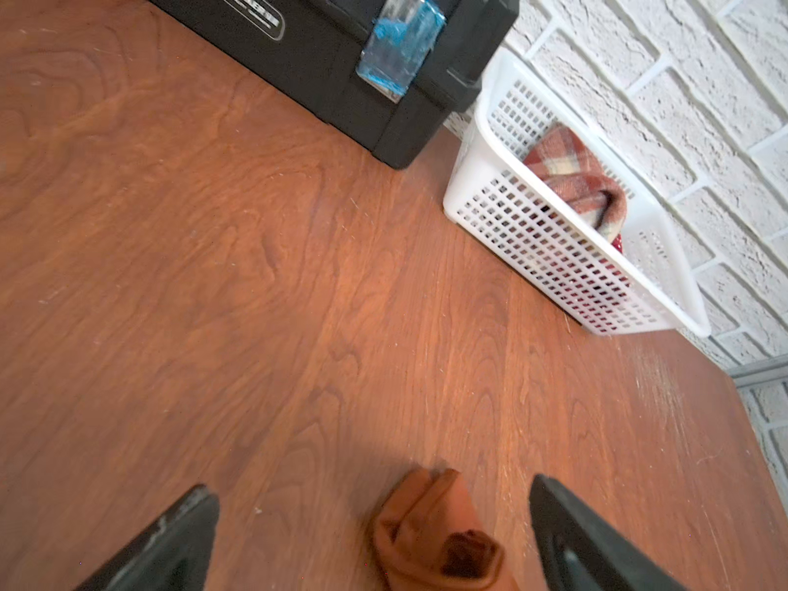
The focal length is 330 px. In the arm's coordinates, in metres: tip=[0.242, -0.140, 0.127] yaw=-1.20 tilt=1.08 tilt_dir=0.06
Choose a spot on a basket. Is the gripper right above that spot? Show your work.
Basket: at (632, 292)
Where the gripper would land: (271, 499)
Offset right in the image ≈ 0.333 m
Offset up in the image ≈ 0.184 m
Image right, in the arm's axes = (cos(yaw), sin(yaw)) = (cos(-1.20), sin(-1.20)) = (0.362, -0.932)
Image up, in the arm's axes = (-sin(yaw), cos(yaw)) = (0.932, 0.362)
Move = offset right × image right + offset up × image up = 0.333 × (0.362, -0.932) + 0.184 × (0.932, 0.362) = (0.292, -0.244) m
New position = tip + move = (0.242, -0.140) + (0.292, -0.244) = (0.534, -0.384) m
Distance to move = √(0.292² + (-0.244)²) = 0.381 m
Lined up (within 0.02 m)? 0.381 ≥ 0.02, so no
